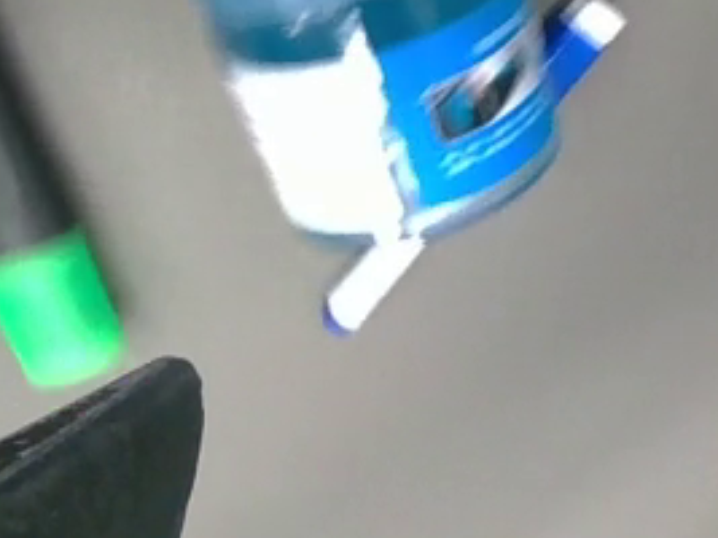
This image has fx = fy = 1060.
the spot at pixel (60,453) distance from lens (cm) = 11.4
sensor-to-spot at pixel (98,133) distance (cm) = 26.7
camera-to-spot at pixel (6,122) distance (cm) = 25.1
the spot at pixel (186,316) or the spot at pixel (426,517) in front = spot at pixel (186,316)
the spot at pixel (436,434) depth from viewpoint (cm) = 32.4
